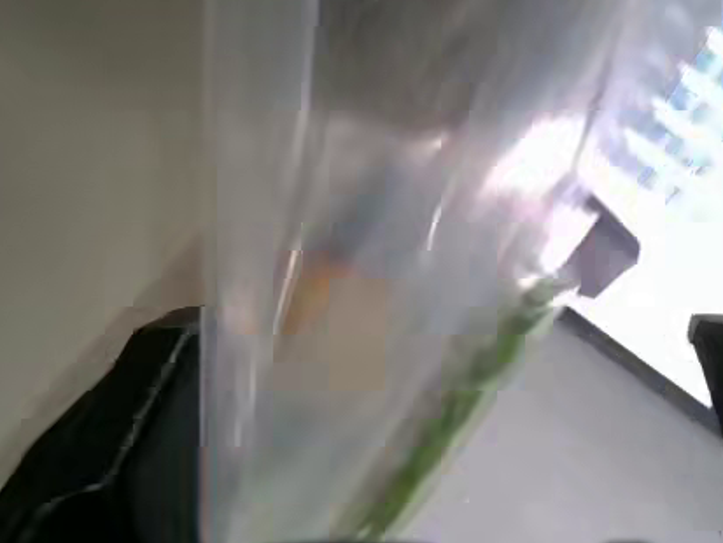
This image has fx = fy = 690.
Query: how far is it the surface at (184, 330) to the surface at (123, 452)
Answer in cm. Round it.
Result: 2 cm.
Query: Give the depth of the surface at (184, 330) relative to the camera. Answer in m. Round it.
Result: 0.09 m.
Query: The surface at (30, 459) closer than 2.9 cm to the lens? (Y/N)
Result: N.
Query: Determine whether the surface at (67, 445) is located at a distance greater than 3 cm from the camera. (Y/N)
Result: Y.
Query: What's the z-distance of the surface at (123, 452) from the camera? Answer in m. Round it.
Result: 0.07 m.
